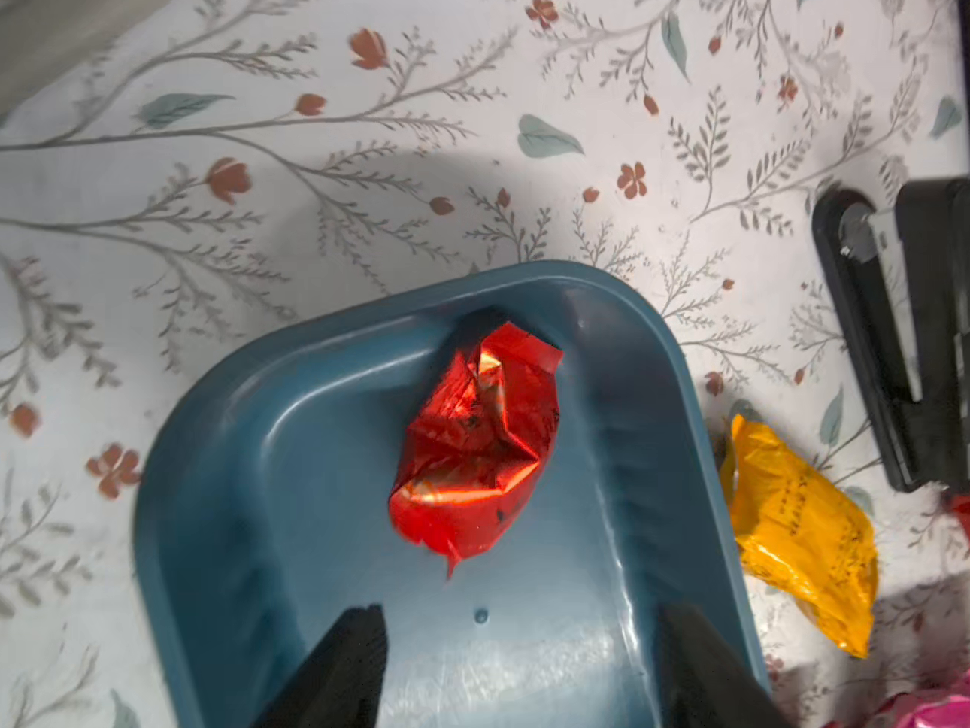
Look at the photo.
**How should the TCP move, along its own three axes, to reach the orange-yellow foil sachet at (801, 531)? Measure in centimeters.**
12 cm to the right; 7 cm down; 9 cm forward

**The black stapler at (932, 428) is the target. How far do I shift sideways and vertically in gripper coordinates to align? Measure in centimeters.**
21 cm to the right; 6 cm down

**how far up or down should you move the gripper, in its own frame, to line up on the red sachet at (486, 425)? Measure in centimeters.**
2 cm down

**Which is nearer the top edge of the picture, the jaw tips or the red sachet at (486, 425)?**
the red sachet at (486, 425)

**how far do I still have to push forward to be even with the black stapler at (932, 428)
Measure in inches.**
around 6 in

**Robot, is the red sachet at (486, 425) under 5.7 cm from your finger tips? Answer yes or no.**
no

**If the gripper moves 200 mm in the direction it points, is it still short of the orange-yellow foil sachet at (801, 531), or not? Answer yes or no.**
no

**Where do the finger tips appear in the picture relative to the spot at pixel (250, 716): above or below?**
above

